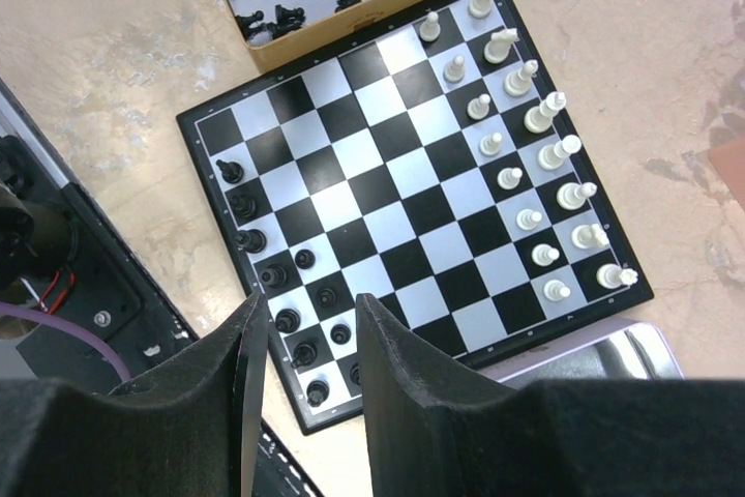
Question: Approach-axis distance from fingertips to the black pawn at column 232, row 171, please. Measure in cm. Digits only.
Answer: 18.5

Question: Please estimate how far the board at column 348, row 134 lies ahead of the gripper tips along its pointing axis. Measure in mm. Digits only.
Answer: 216

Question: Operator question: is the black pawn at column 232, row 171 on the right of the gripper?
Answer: no

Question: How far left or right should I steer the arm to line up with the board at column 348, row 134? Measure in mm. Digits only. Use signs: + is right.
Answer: +27

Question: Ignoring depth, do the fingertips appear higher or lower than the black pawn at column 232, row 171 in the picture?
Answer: lower

